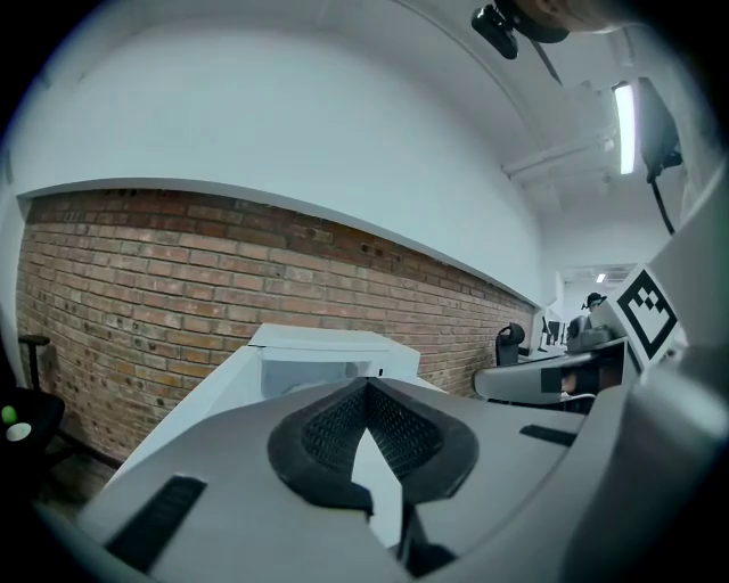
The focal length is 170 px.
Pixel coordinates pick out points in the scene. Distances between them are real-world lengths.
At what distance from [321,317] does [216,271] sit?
435 millimetres

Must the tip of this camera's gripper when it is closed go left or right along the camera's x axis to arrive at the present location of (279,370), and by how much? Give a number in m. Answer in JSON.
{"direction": "left", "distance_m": 0.308}

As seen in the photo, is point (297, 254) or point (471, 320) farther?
point (471, 320)

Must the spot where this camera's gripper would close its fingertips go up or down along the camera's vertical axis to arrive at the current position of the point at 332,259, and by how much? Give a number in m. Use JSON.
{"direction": "up", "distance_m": 0.191}

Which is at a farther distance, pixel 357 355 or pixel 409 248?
pixel 409 248

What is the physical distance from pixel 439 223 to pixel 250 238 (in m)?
0.848

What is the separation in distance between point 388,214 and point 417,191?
0.773 feet

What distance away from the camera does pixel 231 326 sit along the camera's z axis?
1.738ft

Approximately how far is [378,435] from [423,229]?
800 mm

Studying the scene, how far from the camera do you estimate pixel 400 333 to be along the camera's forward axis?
0.850m

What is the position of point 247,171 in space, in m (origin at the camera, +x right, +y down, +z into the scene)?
(-0.374, -0.391, 0.424)

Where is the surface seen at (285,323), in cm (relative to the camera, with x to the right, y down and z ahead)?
(-29.9, 12.1, 61.5)

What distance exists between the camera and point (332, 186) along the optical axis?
552mm

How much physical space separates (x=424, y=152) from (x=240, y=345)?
1277mm

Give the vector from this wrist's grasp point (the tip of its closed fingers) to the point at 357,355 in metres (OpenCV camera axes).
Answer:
(-0.026, 0.108, 0.311)

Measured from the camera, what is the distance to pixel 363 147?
60.8cm

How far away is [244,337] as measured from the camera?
54.8 cm

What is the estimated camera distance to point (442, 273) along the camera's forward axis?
994 mm

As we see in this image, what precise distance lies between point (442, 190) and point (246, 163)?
3.011 ft

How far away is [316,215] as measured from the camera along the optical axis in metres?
0.611

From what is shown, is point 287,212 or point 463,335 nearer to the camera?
point 287,212

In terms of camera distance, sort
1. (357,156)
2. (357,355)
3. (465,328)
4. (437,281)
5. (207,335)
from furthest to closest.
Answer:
(465,328)
(437,281)
(357,156)
(207,335)
(357,355)

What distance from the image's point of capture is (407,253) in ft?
2.853

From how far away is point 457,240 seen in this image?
0.862m

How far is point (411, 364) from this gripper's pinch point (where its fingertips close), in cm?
40.4

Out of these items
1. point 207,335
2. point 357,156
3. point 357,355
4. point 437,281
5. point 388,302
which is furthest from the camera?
point 437,281

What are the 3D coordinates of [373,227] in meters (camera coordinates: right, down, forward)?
(0.036, -0.259, 0.656)
